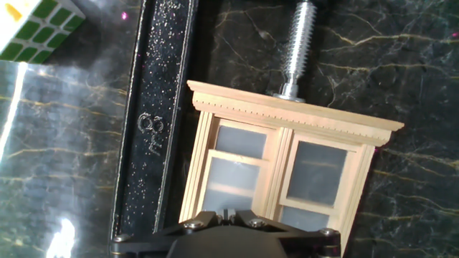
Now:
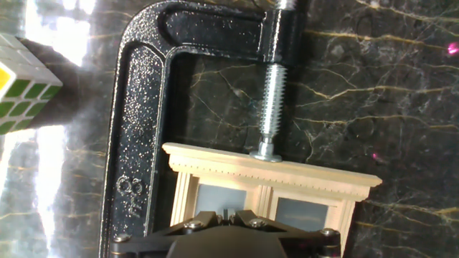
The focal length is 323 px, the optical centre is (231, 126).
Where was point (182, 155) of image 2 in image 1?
[206, 93]
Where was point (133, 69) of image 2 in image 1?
[159, 3]
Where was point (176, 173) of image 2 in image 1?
[198, 112]
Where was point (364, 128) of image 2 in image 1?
[387, 76]
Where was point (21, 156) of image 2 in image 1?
[39, 91]
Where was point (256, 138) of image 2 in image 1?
[279, 81]
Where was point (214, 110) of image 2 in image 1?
[238, 51]
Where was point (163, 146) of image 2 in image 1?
[188, 82]
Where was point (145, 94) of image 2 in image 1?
[171, 29]
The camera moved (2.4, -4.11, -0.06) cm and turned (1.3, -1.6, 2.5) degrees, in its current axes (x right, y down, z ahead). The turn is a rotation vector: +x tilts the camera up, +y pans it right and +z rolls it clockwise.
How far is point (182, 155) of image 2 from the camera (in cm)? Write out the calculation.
Same point in image 1: (206, 93)
Lens distortion: small
With the camera's turn undone = (206, 93) rotated by (-1.3, 1.6, -2.5) degrees = (214, 101)
Disparity in y = 101 − 155 = -54 px
Pixels from centre = 101 − 126 = -25 px
Depth = (focal length × move down − pixels from centre × move ahead) ÷ disparity = (323 × (-4.11) − (-25) × (-0.06)) ÷ (-54) = (-1327.53 − 1.5) ÷ (-54) = -1329.03 ÷ (-54) = 24.6 cm
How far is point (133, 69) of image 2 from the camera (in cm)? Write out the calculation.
Same point in image 1: (159, 3)
Lens distortion: small
With the camera's turn undone = (159, 3) rotated by (-1.3, 1.6, -2.5) degrees = (164, 15)
Disparity in y = 15 − 69 = -54 px
Pixels from centre = 15 − 126 = -111 px
Depth = (focal length × move down − pixels from centre × move ahead) ÷ disparity = (323 × (-4.11) − (-111) × (-0.06)) ÷ (-54) = (-1327.53 − 6.66) ÷ (-54) = -1334.19 ÷ (-54) = 24.7 cm
